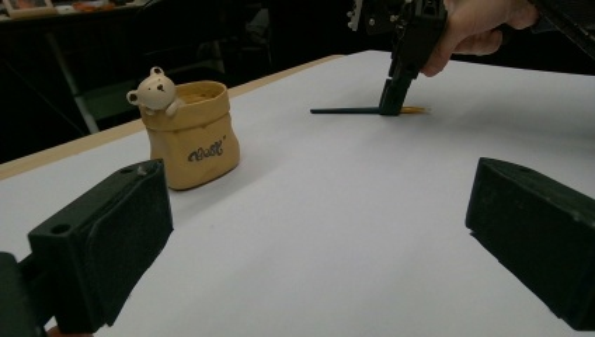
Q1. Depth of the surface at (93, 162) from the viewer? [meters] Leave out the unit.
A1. 0.338

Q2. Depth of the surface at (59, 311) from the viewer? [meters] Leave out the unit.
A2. 0.059

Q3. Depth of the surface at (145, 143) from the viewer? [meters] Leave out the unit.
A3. 0.367

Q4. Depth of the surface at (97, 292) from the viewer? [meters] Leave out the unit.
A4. 0.060

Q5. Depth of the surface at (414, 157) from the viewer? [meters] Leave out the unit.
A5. 0.302

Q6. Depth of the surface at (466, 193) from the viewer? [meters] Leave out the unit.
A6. 0.252

